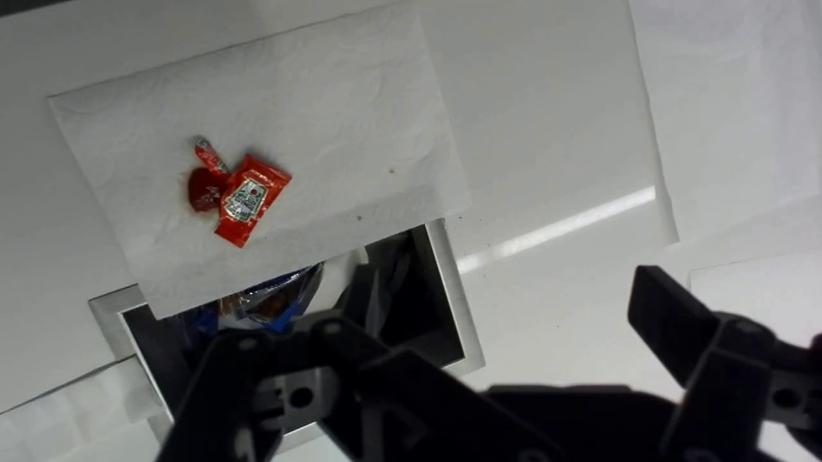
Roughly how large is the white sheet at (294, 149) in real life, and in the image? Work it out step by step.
True size ~ 27.6 cm
Edges: (104, 208), (443, 103)
Apparent size = sqrt((443 - 104)**2 + (208 - 103)**2) = 355 px
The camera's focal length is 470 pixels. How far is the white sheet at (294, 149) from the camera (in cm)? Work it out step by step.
Depth = focal length * true size / apparent size = 470 * 27.6 / 355 = 36.5 cm
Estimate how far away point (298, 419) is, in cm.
11.8
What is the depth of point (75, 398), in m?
0.375
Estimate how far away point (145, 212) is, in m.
0.360
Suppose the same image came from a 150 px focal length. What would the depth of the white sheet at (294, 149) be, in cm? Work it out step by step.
Depth = focal length * true size / apparent size = 150 * 27.6 / 355 = 11.7 cm
